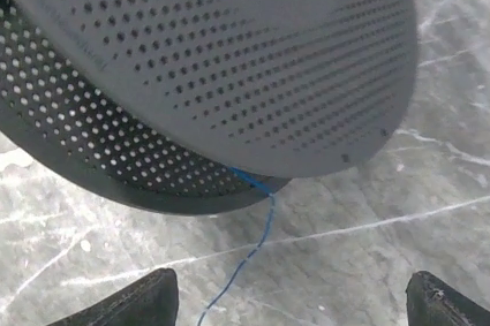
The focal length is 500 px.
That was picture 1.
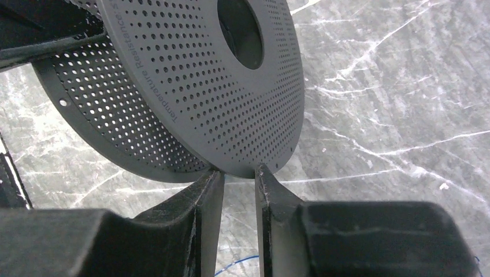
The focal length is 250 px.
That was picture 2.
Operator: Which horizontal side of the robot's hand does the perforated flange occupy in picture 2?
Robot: left
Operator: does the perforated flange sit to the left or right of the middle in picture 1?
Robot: left
